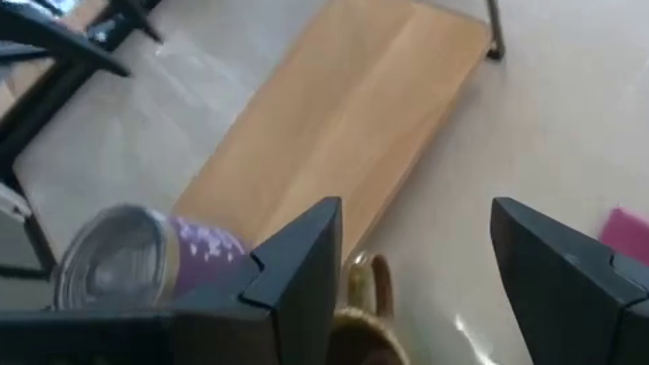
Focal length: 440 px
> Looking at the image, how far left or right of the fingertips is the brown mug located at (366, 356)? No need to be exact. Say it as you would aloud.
three centimetres to the left
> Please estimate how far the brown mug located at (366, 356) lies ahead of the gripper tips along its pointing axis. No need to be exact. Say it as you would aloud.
sixteen centimetres
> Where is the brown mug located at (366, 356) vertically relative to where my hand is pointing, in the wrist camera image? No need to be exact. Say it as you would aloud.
twenty-two centimetres down
